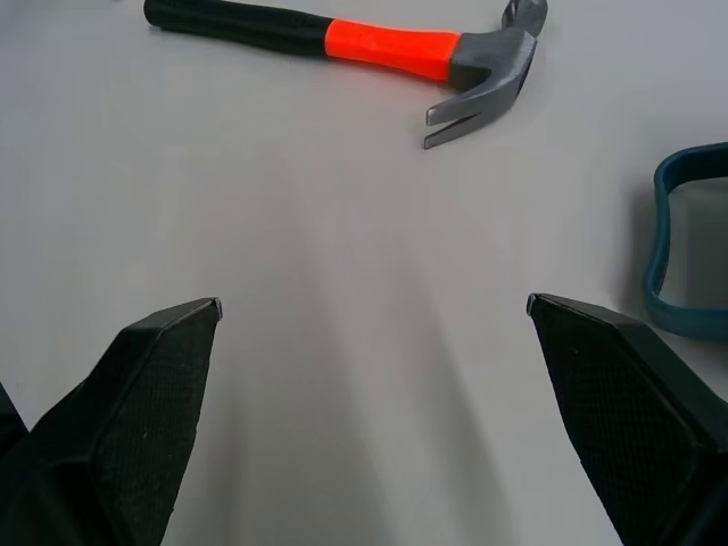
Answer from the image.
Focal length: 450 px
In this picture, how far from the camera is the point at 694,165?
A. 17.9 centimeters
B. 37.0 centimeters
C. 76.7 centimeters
A
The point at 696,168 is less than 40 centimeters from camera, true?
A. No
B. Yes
B
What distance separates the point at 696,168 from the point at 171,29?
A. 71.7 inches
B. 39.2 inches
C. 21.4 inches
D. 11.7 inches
D
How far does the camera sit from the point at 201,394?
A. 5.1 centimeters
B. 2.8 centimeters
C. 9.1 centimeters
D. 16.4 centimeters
C
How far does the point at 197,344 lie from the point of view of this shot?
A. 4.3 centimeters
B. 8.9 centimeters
B
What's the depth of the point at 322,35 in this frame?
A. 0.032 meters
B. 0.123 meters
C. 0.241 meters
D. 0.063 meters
C
